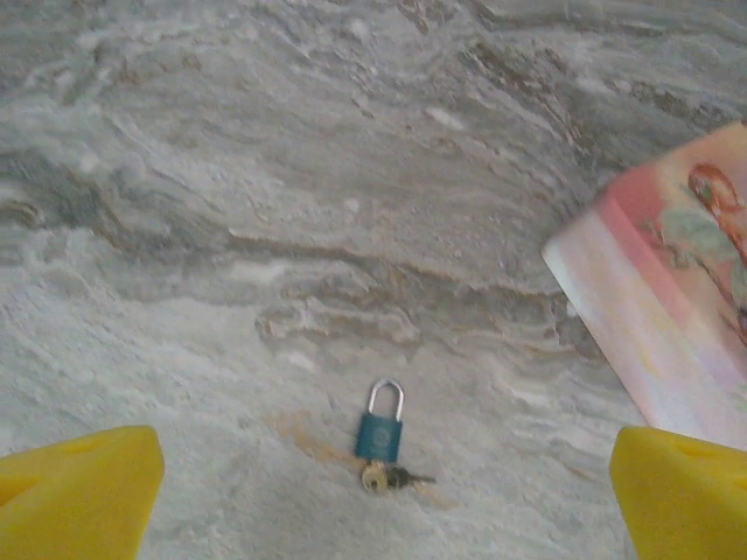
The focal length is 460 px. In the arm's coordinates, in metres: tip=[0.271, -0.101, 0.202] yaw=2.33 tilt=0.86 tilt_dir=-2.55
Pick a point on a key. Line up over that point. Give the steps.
Key: pixel (379, 477)
Going straight down, the gripper lands at: (322, 466)
Error right in the image ≈ 0.034 m
Error up in the image ≈ -0.006 m
Image right, in the arm's axes = (cos(yaw), sin(yaw)) = (cos(2.33), sin(2.33)) = (-0.688, 0.725)
Image up, in the arm's axes = (-sin(yaw), cos(yaw)) = (-0.725, -0.688)
Move = error right × image right + error up × image up = 0.034 × (-0.688, 0.725) + (-0.006) × (-0.725, -0.688) = (-0.019, 0.029) m
New position = tip + move = (0.271, -0.101) + (-0.019, 0.029) = (0.252, -0.072) m
Length of the move = √((-0.019)² + 0.029²) = 0.035 m
Lined up already (within 0.02 m)? 0.035 ≥ 0.02, so no
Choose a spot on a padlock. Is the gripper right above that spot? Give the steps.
Padlock: pixel (379, 434)
Going straight down, the gripper lands at: (322, 466)
Error right in the image ≈ 0.032 m
Error up in the image ≈ 0.018 m
Image right, in the arm's axes = (cos(yaw), sin(yaw)) = (cos(2.33), sin(2.33)) = (-0.688, 0.725)
Image up, in the arm's axes = (-sin(yaw), cos(yaw)) = (-0.725, -0.688)
Move = error right × image right + error up × image up = 0.032 × (-0.688, 0.725) + 0.018 × (-0.725, -0.688) = (-0.035, 0.011) m
New position = tip + move = (0.271, -0.101) + (-0.035, 0.011) = (0.236, -0.090) m
Length of the move = √((-0.035)² + 0.011²) = 0.037 m
Lined up (within 0.02 m)? 0.037 ≥ 0.02, so no
